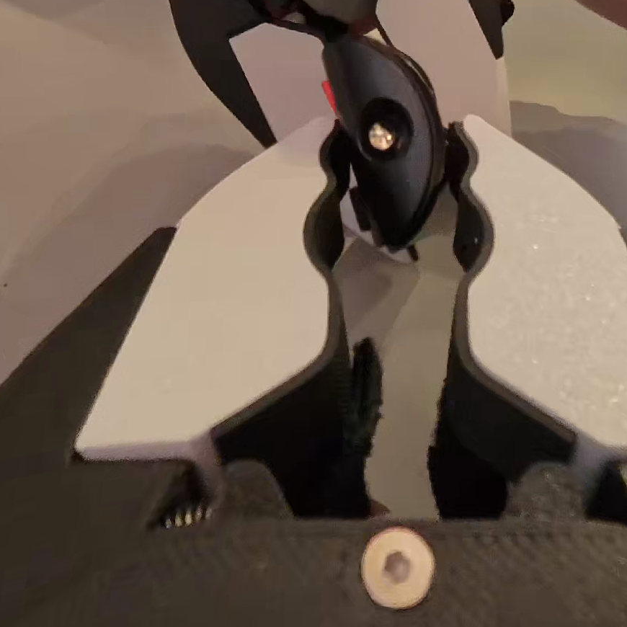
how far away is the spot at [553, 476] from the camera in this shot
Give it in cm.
6.2 centimetres
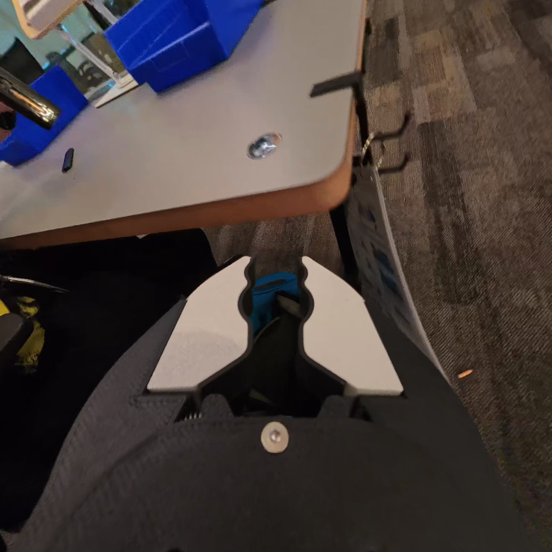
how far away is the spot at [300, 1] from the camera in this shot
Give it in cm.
40.3 centimetres
